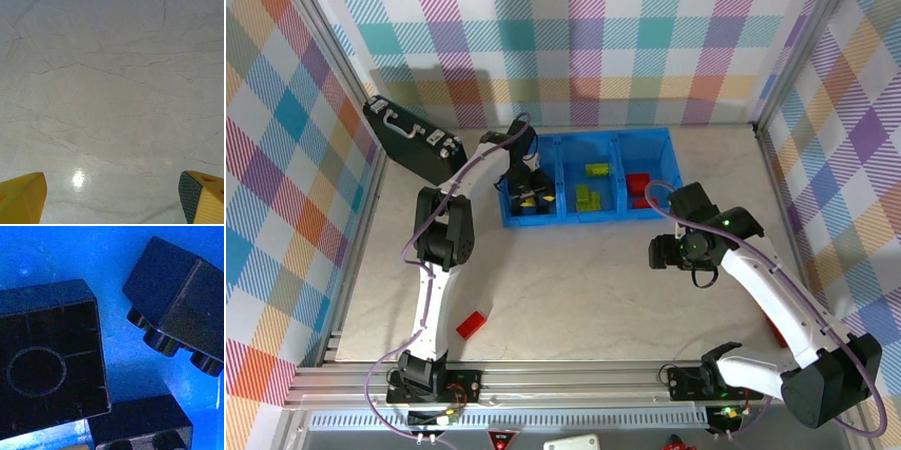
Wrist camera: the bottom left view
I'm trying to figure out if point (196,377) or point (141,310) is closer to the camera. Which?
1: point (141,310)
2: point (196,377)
1
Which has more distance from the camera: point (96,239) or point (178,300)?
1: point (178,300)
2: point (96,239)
2
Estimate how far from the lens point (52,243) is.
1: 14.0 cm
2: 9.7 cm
2
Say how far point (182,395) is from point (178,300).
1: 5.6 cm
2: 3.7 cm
1
